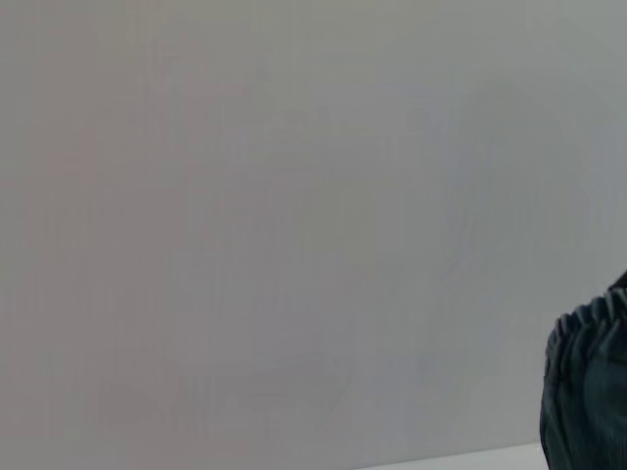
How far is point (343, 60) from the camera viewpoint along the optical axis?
412 millimetres

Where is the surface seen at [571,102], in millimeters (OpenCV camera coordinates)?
(213, -109, 485)

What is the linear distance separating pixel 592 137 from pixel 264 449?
1.191ft

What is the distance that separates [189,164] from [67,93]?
82mm

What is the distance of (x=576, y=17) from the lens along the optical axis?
47.2 cm

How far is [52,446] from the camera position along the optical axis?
387 millimetres

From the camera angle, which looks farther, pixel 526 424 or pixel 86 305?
pixel 526 424

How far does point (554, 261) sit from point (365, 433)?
8.36 inches

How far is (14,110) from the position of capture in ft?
1.151

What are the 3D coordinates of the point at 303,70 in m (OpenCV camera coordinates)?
(-0.003, -0.113, 0.404)

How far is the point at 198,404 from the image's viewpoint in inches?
16.37

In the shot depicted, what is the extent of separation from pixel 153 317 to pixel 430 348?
0.217 meters

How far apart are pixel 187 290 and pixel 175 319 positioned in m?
0.021

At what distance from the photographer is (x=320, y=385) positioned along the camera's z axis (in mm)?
446

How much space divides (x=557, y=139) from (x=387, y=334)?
210 mm

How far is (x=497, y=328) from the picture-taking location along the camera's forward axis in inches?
19.51

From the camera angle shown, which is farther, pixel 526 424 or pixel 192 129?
pixel 526 424

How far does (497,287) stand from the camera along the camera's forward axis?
489 millimetres

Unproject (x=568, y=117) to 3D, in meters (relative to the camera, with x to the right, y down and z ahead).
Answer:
(0.211, -0.097, 0.487)

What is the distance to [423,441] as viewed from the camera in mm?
487
